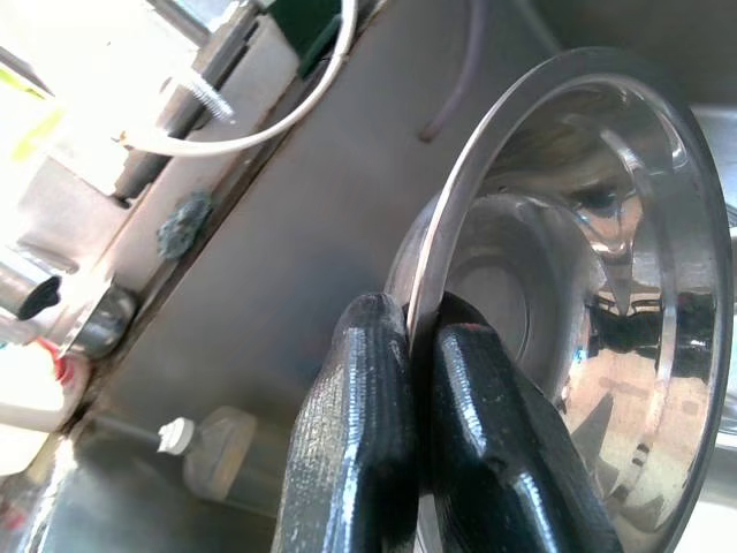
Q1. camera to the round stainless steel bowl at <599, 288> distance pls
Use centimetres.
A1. Roughly 17.3 centimetres

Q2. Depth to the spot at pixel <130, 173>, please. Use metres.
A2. Roughly 0.358 metres

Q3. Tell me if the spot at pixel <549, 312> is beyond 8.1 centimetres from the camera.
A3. Yes

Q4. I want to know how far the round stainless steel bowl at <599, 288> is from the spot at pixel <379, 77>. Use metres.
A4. Roughly 0.285 metres

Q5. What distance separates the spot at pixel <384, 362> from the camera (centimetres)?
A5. Roughly 6.7 centimetres

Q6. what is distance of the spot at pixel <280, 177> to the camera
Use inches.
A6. Roughly 15.5 inches

